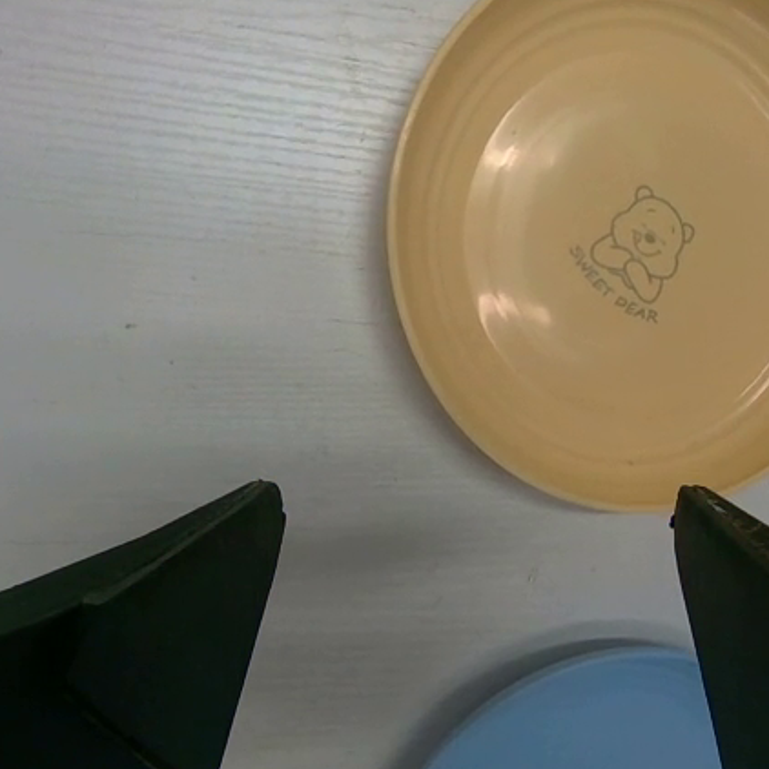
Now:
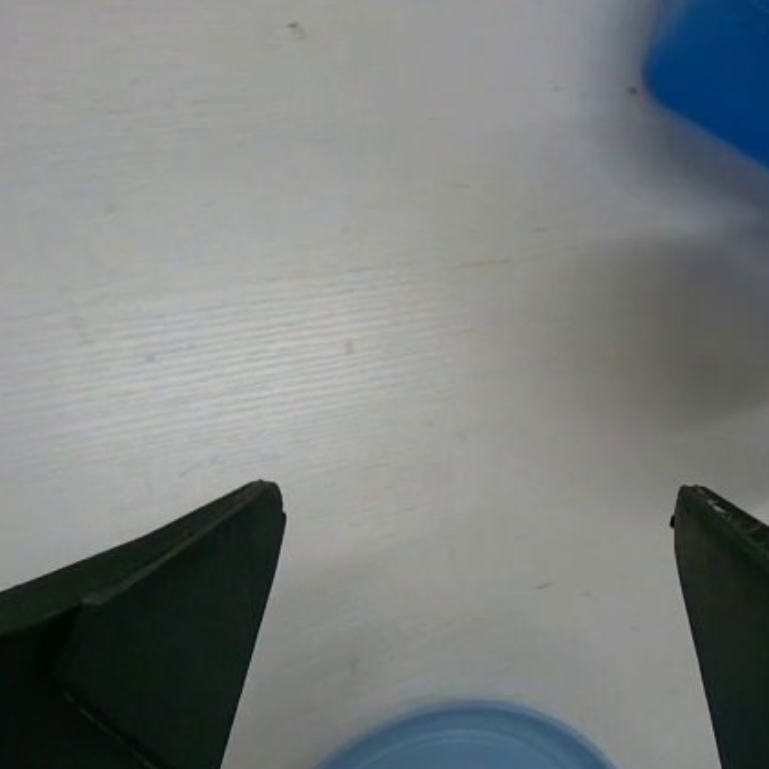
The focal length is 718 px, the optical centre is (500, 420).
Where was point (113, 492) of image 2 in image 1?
[341, 298]
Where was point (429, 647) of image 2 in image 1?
[615, 580]
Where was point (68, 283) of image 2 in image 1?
[356, 4]
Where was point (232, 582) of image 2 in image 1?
on the gripper
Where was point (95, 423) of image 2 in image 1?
[342, 205]
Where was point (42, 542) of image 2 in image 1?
[249, 331]
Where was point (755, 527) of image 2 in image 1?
on the gripper
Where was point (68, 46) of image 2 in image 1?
out of view
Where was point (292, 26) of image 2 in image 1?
out of view
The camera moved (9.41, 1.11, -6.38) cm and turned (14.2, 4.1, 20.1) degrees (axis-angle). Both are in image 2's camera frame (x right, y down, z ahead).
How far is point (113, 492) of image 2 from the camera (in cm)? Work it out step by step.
Same point in image 1: (341, 298)
Lens distortion: small
Without the rotation = (341, 298) rotated by (-14.2, -4.1, -20.1) degrees = (285, 545)
Parallax in x = 285 - 113 = 172 px
Pixels from centre = 285 - 500 = -215 px
Depth = (focal length · move right - pixels from centre · move ahead) / parallax = (718 · 9.41 - (-215) · (-6.38)) / 172 = (6756.38 - 1371.7) / 172 = 5384.68 / 172 = 31.3 cm
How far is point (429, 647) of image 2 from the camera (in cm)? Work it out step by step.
Same point in image 1: (615, 580)
Lens distortion: small
Without the rotation = (615, 580) rotated by (-14.2, -4.1, -20.1) degrees = (655, 729)
Parallax in x = 655 - 429 = 226 px
Pixels from centre = 655 - 500 = 155 px
Depth = (focal length · move right - pixels from centre · move ahead) / parallax = (718 · 9.41 - 155 · (-6.38)) / 226 = (6756.38 - (-988.9)) / 226 = 7745.28 / 226 = 34.3 cm
